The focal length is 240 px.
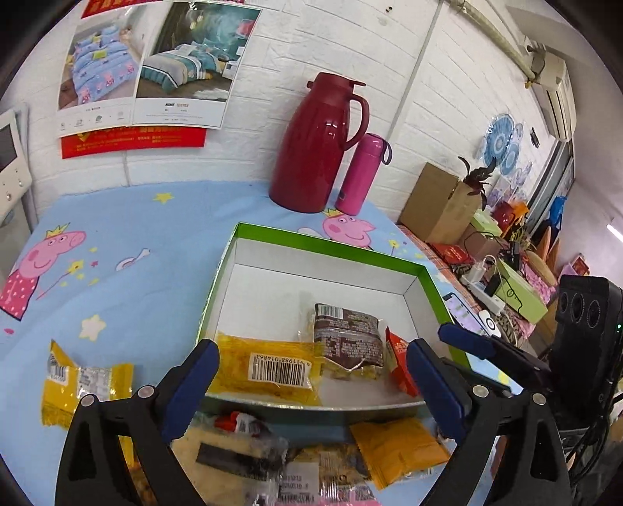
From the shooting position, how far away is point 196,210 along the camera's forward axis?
1.285ft

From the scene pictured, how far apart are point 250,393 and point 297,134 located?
435 mm

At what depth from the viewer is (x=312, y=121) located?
0.39 metres

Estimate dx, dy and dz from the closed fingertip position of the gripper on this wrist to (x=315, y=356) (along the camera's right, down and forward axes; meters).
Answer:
(0.003, 0.039, 0.074)

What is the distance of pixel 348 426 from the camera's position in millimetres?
199

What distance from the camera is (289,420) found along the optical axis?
0.557ft

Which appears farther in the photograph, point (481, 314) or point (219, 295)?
point (481, 314)

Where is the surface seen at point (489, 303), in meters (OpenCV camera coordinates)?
(0.548, 0.093, 0.591)

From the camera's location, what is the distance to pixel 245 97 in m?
0.38

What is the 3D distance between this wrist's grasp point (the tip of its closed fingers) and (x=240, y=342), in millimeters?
93

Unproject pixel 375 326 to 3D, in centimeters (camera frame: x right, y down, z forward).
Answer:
(7.4, 6.2, 27.2)

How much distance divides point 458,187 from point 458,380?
0.75 m

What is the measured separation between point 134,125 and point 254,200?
12.39 inches

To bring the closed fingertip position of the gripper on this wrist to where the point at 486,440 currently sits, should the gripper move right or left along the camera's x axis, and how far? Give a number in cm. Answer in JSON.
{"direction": "right", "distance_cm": 4.9}

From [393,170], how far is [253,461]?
774 millimetres

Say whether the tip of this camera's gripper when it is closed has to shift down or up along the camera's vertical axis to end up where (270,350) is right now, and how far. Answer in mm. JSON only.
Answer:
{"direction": "down", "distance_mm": 29}

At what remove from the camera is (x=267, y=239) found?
0.970 feet

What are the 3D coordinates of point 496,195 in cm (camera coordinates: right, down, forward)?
(105.0, -45.0, 101.9)

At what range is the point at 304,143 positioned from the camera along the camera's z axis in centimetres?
41.1

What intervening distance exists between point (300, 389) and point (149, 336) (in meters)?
0.17

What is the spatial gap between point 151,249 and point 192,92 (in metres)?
0.31

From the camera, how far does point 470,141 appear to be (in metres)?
0.69

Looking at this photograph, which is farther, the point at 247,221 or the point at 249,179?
the point at 249,179

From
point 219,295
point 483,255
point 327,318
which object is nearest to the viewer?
point 219,295

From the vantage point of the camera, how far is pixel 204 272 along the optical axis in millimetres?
294

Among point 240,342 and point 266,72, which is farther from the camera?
point 266,72

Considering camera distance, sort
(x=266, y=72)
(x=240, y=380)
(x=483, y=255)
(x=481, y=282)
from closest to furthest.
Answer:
(x=240, y=380) < (x=266, y=72) < (x=481, y=282) < (x=483, y=255)
